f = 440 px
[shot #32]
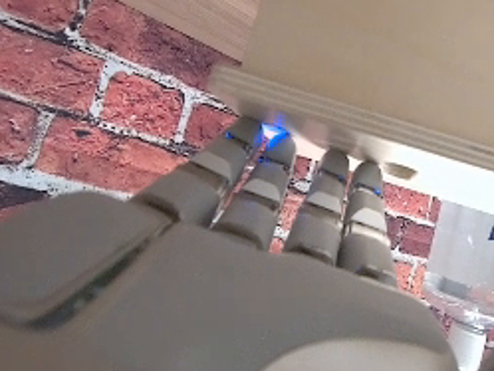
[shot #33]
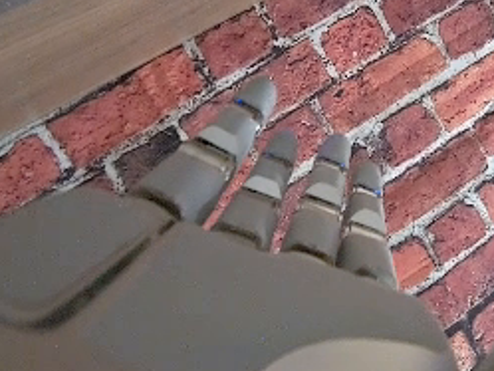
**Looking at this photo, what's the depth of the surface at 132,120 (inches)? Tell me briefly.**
Depth: 21.9 inches.

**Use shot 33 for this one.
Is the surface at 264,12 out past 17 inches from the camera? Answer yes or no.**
Yes

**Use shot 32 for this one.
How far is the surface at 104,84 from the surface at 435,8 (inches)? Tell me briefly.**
roughly 17.4 inches

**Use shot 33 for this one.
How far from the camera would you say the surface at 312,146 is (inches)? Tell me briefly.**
The camera is 22.1 inches from the surface at 312,146.

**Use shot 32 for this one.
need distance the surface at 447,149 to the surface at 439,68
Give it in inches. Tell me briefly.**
Straight line: 1.1 inches.

